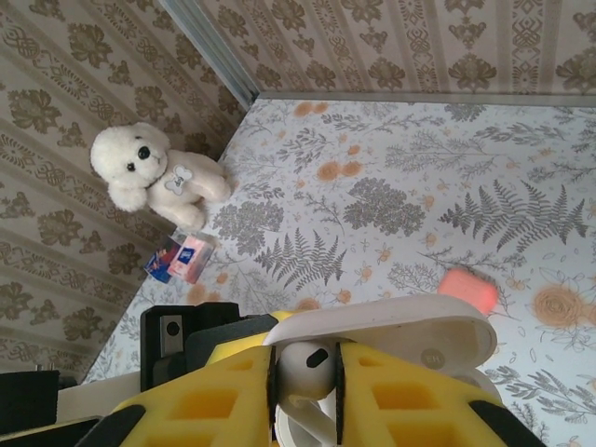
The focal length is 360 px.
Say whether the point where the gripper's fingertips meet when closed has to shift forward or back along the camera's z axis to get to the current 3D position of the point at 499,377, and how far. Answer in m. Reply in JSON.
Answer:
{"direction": "forward", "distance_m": 0.276}

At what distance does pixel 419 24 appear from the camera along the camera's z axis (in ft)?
1.692

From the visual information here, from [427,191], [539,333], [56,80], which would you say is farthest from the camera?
[56,80]

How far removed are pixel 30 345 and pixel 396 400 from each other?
76.0 centimetres

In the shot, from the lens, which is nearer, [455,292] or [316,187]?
[455,292]

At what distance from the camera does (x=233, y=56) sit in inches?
30.77

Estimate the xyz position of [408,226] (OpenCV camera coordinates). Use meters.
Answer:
(0.147, 0.005, 0.497)

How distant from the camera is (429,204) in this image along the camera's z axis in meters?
0.499

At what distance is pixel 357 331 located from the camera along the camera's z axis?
3.57 inches

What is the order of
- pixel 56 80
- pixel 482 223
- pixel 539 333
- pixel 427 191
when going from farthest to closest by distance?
1. pixel 56 80
2. pixel 427 191
3. pixel 482 223
4. pixel 539 333

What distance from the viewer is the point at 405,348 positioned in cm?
10.0

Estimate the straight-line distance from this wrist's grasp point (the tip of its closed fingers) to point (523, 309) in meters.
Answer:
0.385

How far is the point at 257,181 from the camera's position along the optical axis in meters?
0.681

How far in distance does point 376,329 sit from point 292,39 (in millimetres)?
675

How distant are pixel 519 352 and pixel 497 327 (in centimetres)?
3.1

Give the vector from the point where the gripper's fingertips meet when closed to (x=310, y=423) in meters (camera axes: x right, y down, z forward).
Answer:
(0.001, 0.018, 0.004)

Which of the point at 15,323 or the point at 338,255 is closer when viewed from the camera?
the point at 338,255

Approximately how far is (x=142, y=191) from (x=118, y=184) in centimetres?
3.8

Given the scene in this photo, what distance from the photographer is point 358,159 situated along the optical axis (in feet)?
1.954

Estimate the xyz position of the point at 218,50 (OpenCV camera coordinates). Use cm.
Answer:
(-17.4, -36.4, 76.4)

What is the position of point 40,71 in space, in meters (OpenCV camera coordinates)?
(-0.401, -0.234, 0.554)

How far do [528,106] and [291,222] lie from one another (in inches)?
15.04

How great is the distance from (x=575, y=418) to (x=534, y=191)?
0.248m

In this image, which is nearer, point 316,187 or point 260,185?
point 316,187

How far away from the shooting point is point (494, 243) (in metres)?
0.435

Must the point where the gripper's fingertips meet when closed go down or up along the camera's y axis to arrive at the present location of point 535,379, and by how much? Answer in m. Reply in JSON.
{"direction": "down", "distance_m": 0.119}

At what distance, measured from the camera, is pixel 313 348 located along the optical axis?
0.088 metres
